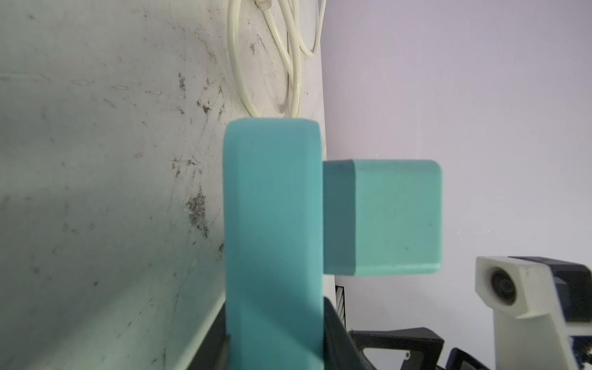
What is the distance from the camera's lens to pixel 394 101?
469mm

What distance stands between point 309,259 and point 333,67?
1.598 feet

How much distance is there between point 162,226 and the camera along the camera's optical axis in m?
0.115

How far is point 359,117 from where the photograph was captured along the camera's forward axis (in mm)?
493

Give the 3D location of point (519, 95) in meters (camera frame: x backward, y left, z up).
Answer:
(-0.420, -0.376, 0.143)

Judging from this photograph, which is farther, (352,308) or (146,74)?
(352,308)

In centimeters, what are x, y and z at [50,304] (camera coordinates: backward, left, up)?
(-7.4, 8.4, -3.8)

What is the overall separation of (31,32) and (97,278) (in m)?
0.084

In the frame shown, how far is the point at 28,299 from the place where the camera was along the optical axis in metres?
0.069

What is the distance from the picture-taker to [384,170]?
0.086 metres

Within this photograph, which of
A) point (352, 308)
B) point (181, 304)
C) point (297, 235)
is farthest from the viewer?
point (352, 308)

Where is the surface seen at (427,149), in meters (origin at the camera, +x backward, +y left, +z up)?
(-0.474, -0.255, 0.065)

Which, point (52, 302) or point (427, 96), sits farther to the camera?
point (427, 96)

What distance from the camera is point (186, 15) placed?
0.422 ft

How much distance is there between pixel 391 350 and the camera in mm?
190

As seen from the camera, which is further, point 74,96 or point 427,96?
point 427,96

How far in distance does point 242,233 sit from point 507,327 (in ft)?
0.649

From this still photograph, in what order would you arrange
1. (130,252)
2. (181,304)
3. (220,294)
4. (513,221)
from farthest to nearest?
(513,221), (220,294), (181,304), (130,252)

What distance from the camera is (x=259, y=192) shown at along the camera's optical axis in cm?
6.8

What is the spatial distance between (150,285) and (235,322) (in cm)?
6.7

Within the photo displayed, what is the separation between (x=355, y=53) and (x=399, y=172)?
0.458 metres

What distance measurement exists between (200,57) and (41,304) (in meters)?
0.133

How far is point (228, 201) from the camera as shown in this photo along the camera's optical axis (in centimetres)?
6.8
